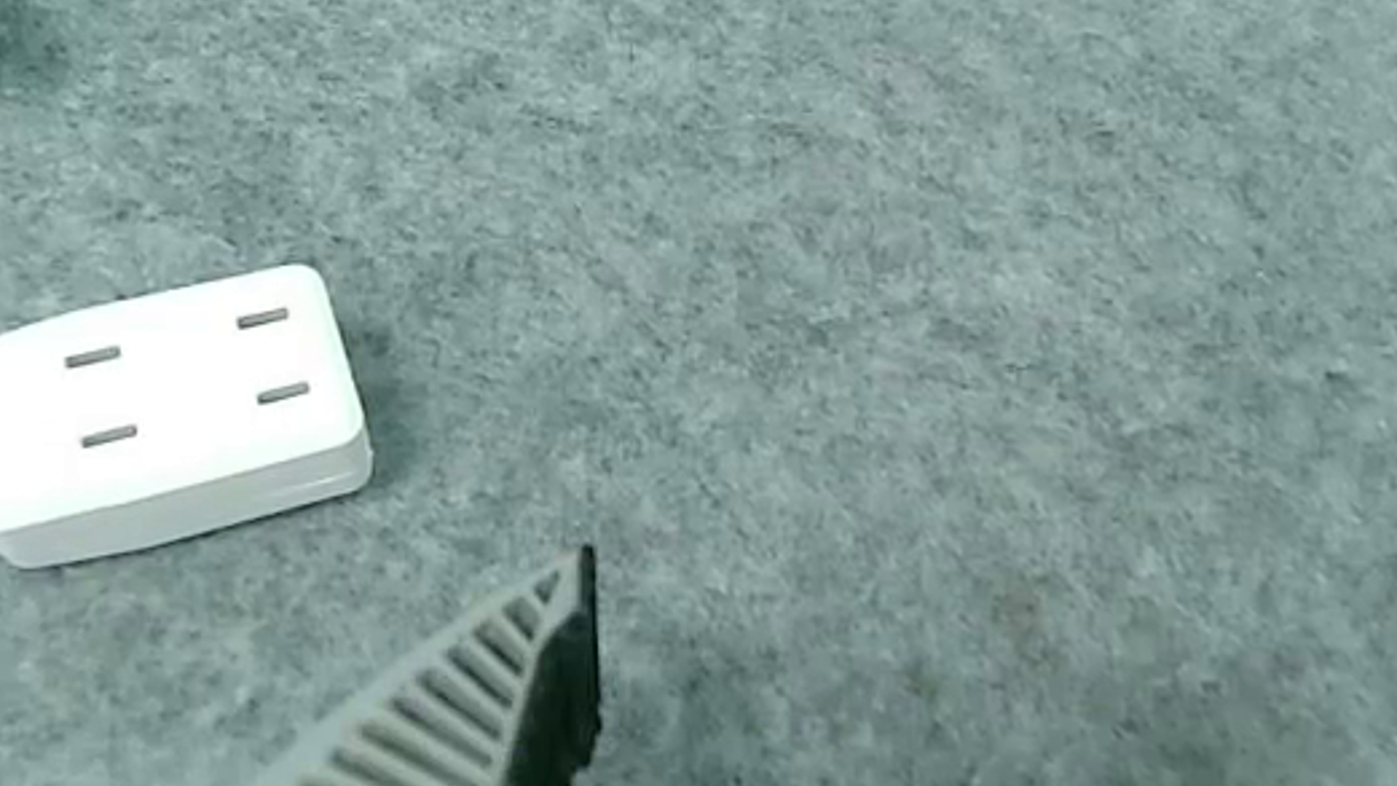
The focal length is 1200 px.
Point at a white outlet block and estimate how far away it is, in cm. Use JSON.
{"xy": [151, 409], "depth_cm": 16.0}
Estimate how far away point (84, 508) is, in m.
0.156
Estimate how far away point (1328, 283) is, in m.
0.264
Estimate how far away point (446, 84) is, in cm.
22.3
